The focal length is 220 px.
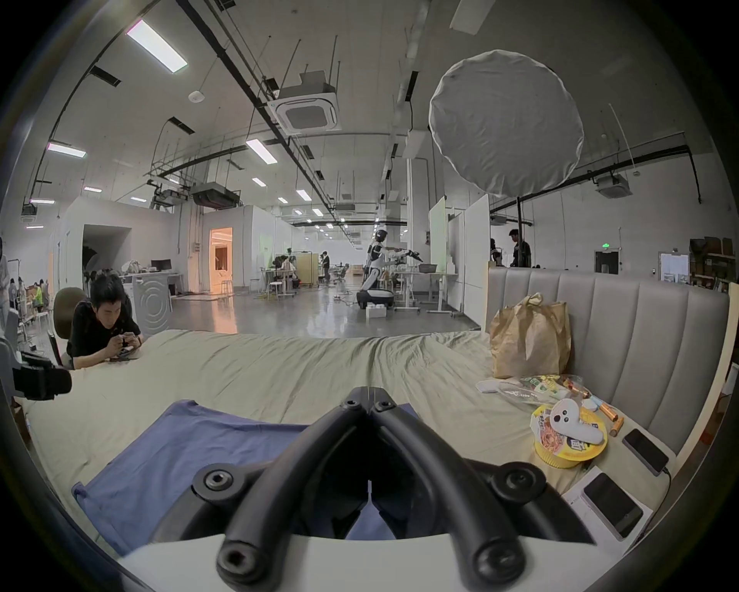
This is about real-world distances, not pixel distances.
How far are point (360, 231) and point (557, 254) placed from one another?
6.86 m

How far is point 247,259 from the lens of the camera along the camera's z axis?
626.8 centimetres

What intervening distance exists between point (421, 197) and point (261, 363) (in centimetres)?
603.1

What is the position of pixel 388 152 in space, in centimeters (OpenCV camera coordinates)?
(55.3, -424.7, 557.5)

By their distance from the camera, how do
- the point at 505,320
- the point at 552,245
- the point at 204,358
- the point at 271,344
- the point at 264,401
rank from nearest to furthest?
the point at 264,401
the point at 505,320
the point at 204,358
the point at 271,344
the point at 552,245

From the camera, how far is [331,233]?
7.36 meters

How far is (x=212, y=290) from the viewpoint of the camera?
6.03 metres

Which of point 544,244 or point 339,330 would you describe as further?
point 544,244

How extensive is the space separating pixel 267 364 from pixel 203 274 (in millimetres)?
7596

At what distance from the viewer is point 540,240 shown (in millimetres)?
6151

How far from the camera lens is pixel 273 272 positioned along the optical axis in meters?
6.16

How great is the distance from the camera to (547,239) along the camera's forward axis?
5.79 meters

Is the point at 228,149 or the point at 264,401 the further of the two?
the point at 228,149

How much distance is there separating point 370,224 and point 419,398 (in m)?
7.08

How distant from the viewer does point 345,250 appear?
23.755 feet

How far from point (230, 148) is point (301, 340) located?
5.33 meters

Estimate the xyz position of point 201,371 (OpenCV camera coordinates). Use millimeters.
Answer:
(-591, 263, 588)

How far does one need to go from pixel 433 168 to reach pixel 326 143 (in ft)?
10.91

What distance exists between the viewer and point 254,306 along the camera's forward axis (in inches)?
181.15

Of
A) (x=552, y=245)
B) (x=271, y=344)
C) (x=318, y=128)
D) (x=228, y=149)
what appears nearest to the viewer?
(x=271, y=344)

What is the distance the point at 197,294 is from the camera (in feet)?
18.32

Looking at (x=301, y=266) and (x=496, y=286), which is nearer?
(x=496, y=286)

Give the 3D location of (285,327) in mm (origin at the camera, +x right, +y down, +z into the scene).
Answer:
(-1282, 473, 3130)
